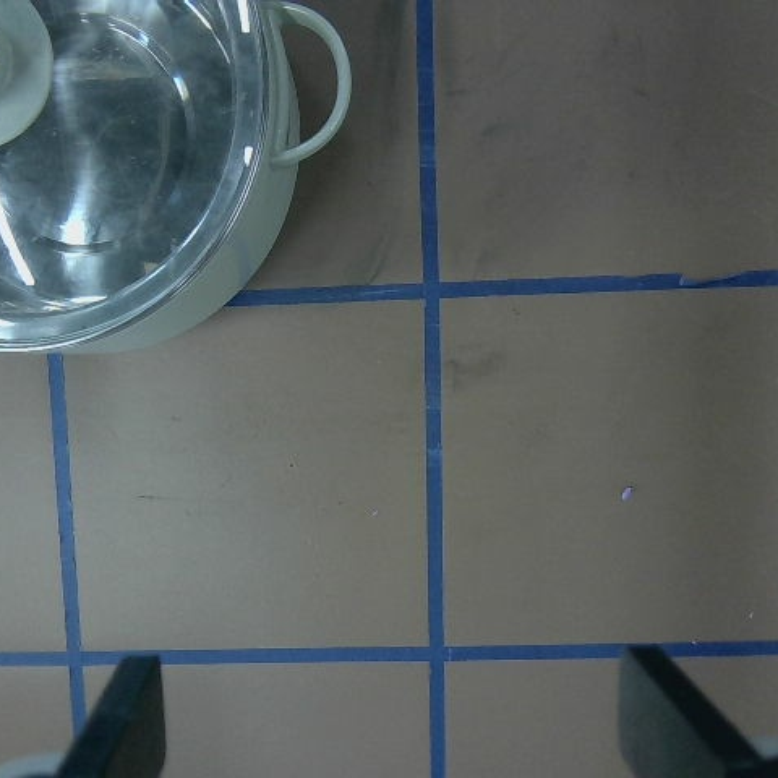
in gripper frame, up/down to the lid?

Target offset 13.3 cm up.

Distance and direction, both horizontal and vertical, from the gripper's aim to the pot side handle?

Move the gripper 3.5 cm to the left and 14.7 cm up.

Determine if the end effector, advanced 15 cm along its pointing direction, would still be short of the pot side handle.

Yes

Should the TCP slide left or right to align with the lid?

Left, judging by the image.

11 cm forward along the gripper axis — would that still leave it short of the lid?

Yes

